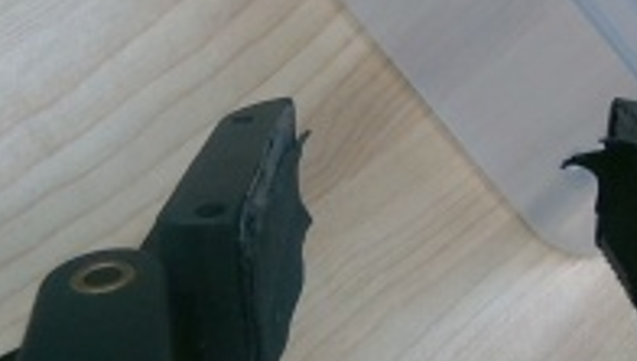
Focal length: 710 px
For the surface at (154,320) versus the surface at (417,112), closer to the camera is the surface at (154,320).
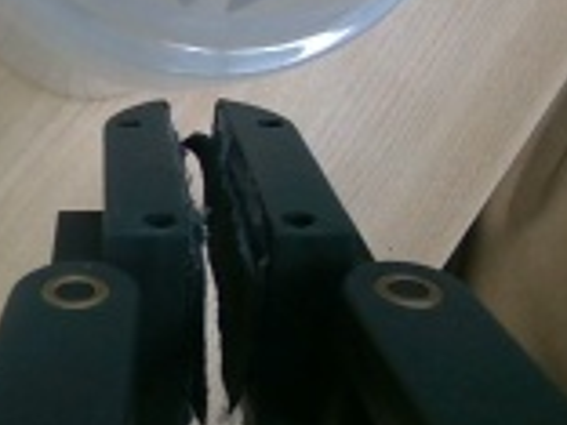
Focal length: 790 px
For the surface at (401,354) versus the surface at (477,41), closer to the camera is the surface at (401,354).
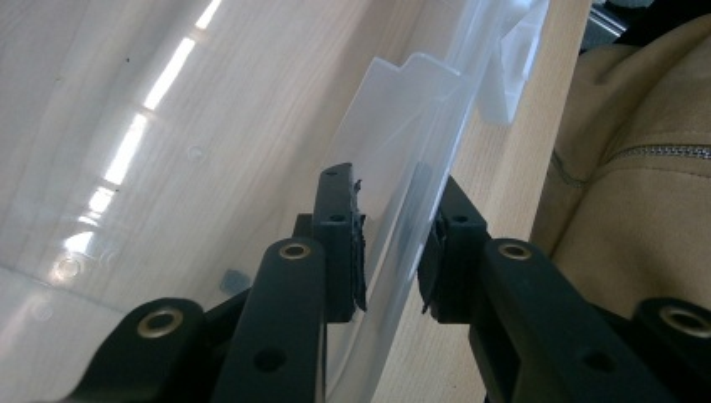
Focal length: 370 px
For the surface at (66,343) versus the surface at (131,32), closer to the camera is the surface at (66,343).
